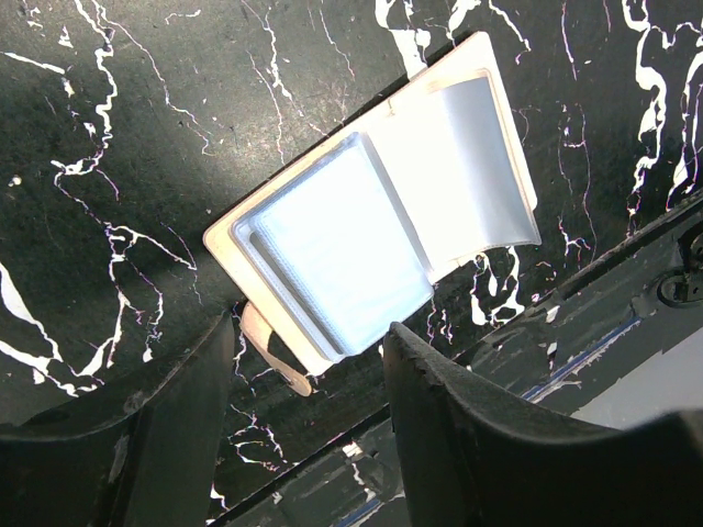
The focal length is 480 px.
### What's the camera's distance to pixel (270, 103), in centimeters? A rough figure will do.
Pixel (270, 103) sits about 19 centimeters away.

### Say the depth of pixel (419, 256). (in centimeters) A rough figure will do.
Around 25 centimeters.

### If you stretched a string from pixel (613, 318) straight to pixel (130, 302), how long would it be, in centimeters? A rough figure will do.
~35 centimeters

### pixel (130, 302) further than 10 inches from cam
Nope

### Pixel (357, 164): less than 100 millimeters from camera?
Nope

